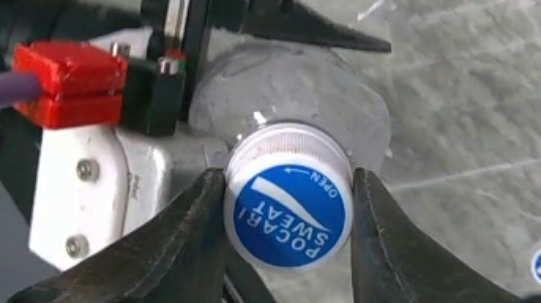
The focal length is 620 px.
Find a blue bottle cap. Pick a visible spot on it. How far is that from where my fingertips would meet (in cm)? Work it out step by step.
Where the fingertips would meet: pixel (287, 185), depth ≈ 14.9 cm
Blue bottle cap: pixel (289, 202), depth ≈ 12.7 cm
Forward = object depth − fingertip depth = 12.7 − 14.9 = -2.2 cm
Right of the fingertips ≈ 0.1 cm
Down from the fingertips ≈ 0.1 cm
Distance = √(forward² + right² + down²) = √((-2.2)² + 0.1² + 0.1²) = 2.2 cm
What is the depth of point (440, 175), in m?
0.41
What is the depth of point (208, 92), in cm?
16.7
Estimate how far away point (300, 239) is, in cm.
12.9
